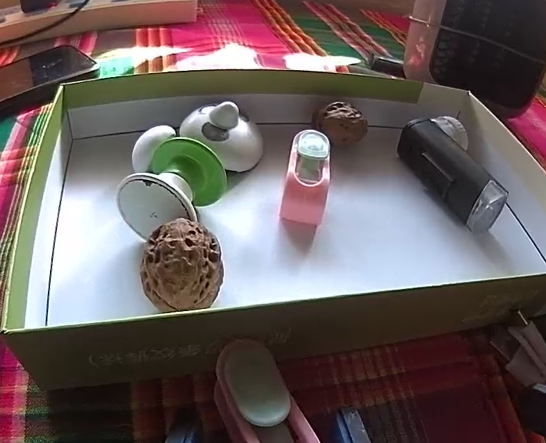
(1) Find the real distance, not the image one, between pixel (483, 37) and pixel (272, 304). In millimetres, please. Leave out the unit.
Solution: 276
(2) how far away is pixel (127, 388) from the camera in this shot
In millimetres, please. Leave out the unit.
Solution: 122
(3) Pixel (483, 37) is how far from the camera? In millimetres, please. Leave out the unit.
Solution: 269
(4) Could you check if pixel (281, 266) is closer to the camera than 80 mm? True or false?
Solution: false
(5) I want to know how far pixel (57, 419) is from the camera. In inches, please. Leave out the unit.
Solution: 4.4
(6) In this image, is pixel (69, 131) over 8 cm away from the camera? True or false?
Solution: true
